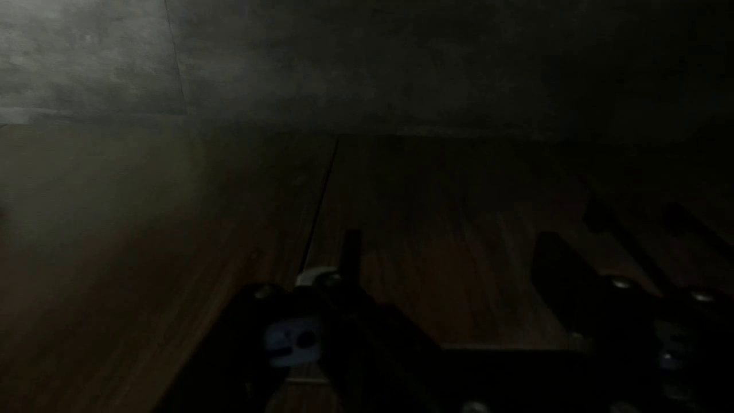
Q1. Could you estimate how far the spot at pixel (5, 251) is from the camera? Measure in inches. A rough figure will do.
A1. 19 inches, roughly.

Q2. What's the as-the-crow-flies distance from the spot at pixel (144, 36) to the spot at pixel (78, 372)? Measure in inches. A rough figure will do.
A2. 29 inches or so.

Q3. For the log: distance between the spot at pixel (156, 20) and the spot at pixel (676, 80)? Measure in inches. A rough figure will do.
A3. Around 41 inches, point to point.

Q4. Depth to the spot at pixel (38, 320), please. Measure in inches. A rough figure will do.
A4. It's about 15 inches away.

